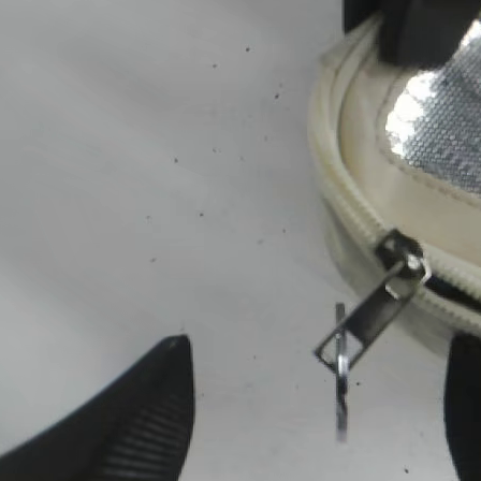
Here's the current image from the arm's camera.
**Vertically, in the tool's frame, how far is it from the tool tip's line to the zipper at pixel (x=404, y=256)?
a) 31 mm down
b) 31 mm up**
b) 31 mm up

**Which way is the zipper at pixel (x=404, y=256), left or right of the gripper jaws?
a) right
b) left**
a) right

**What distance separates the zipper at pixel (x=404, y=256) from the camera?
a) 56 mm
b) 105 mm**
b) 105 mm

